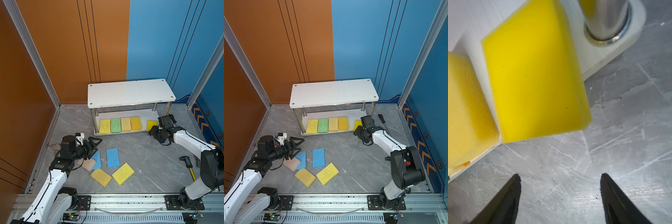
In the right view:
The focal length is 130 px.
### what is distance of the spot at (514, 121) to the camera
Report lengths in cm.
10.3 cm, roughly.

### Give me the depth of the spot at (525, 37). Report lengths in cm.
Roughly 9.1 cm.

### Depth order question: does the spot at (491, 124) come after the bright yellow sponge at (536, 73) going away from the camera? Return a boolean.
true

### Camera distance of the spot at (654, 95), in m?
Looks like 0.130 m.

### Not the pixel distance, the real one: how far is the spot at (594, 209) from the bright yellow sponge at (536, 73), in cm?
Around 18.0 cm, point to point.

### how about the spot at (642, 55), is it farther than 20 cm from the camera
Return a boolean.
false

